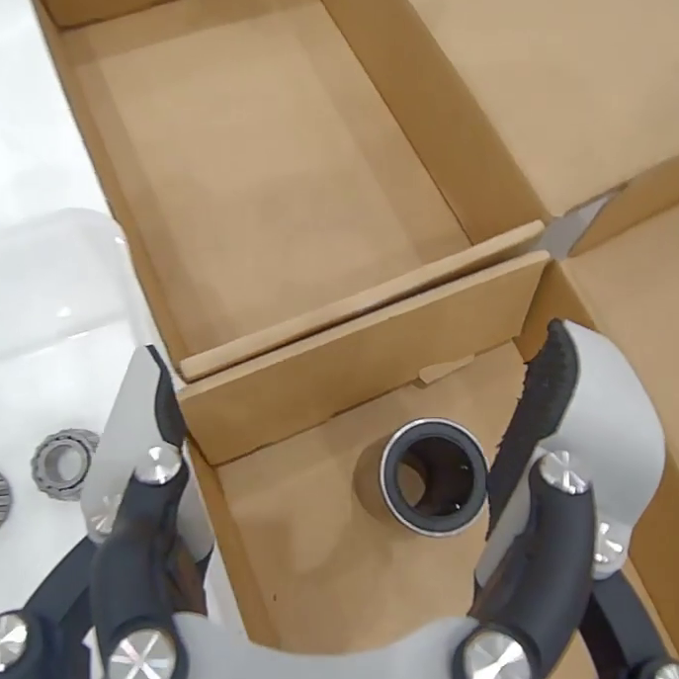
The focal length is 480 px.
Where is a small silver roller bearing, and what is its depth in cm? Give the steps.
Location: (60, 461)
Endpoints: (49, 496), (73, 429)
Span in pixels = √((73 - 49)² + (496 - 429)²) = 71 px
Real span ≈ 3.6 cm
Depth = focal length · real span / span in pixels = 480 · 3.6 / 71 = 24.3 cm
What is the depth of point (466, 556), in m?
0.263
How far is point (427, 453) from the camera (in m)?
0.239
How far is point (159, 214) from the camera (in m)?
0.304
